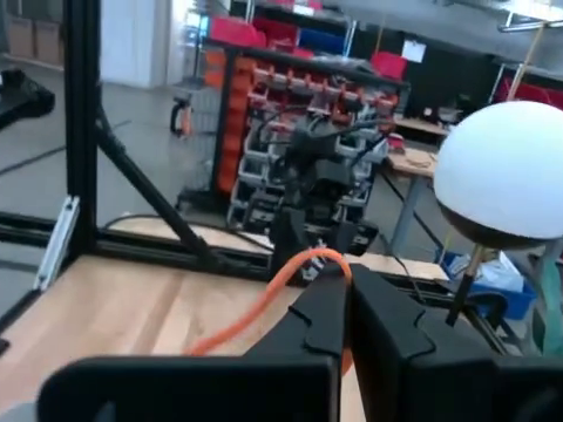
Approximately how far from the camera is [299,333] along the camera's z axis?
0.065 m

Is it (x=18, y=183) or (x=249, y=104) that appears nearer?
(x=249, y=104)

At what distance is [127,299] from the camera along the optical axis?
0.597 m

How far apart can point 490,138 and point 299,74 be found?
6.356ft

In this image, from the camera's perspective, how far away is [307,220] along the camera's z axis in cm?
50.5

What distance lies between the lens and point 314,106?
2.213 m

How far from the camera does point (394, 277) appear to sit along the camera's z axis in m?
0.767

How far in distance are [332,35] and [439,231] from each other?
224.3 cm

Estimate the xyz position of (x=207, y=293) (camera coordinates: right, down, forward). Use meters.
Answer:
(-0.123, 0.138, 0.644)

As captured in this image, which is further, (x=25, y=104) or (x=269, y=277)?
(x=25, y=104)

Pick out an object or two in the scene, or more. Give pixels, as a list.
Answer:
- orange rubber band (263, 305)

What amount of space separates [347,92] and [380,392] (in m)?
2.235

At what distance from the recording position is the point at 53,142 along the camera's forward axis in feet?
12.030

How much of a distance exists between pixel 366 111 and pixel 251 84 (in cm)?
72.0

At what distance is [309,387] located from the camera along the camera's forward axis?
3.5cm

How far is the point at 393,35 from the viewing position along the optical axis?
4233 mm

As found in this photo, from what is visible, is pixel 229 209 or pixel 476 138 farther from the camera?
pixel 229 209

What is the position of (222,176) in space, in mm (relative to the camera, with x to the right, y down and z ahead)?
(-405, -239, 2674)
